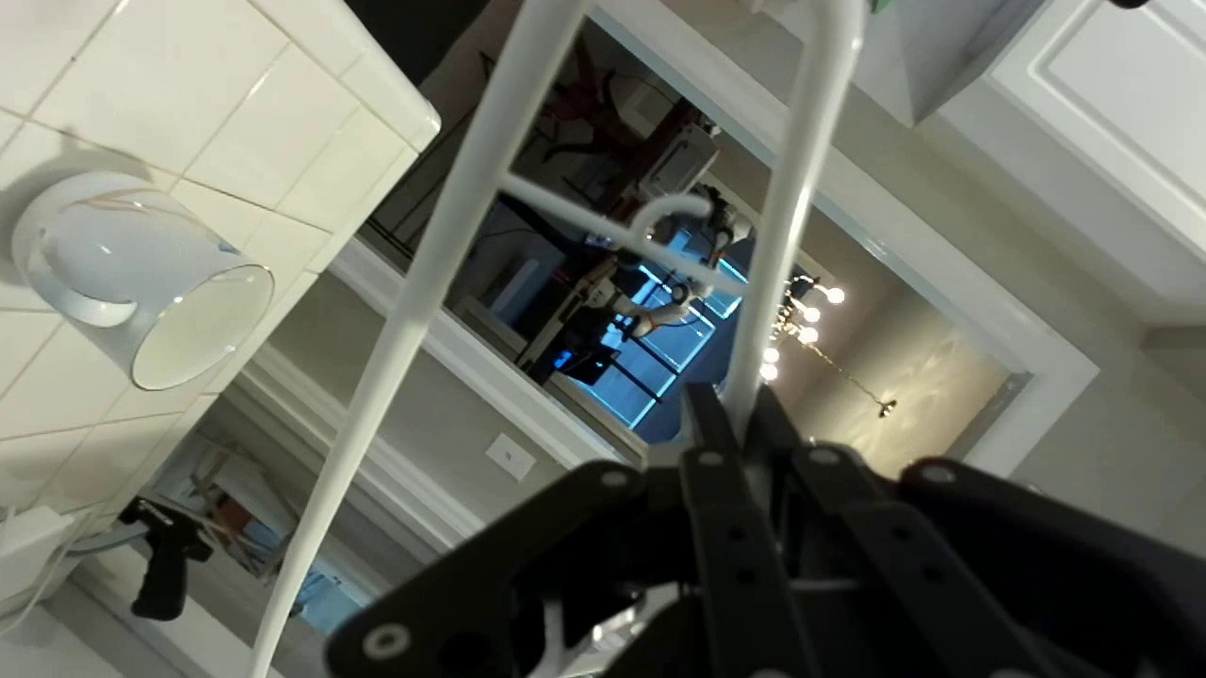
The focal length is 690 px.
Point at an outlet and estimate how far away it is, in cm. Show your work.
Location: (504, 450)
Edge pixels: (493, 442), (528, 471)
Size in pixels = sqrt((528 - 493)^2 + (471 - 442)^2) = 45 px
Real size: about 11.4 cm
Distance = focal length * real size / size in pixels = 690 * 11.4 / 45 = 174.8 cm
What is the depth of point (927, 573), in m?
0.089
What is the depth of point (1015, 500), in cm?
11.2
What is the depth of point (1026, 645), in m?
0.075
